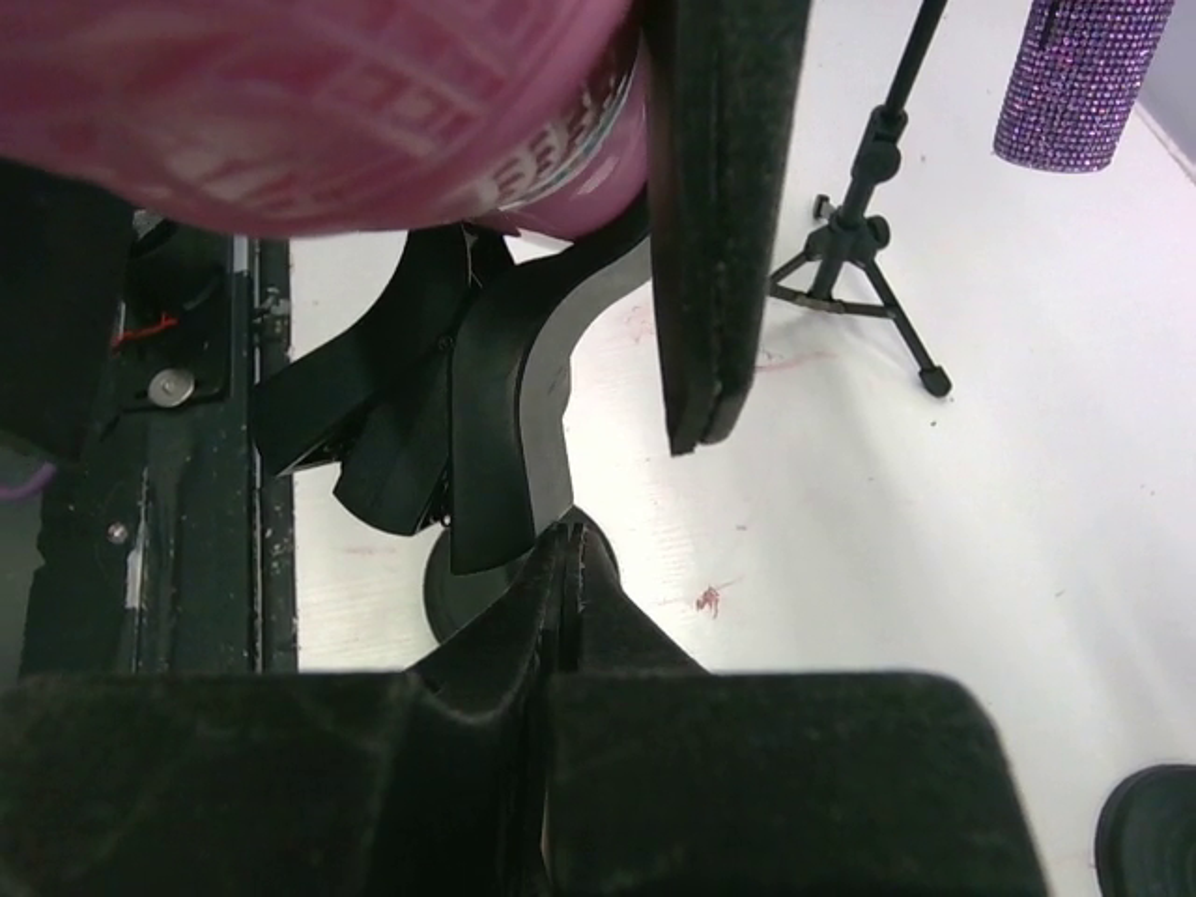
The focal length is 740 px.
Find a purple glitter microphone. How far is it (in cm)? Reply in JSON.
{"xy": [1086, 55], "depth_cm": 21.8}
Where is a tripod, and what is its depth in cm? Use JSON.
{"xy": [853, 234], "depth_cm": 43.8}
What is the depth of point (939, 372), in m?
0.474
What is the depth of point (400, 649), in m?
0.411
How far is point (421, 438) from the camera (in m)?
0.123
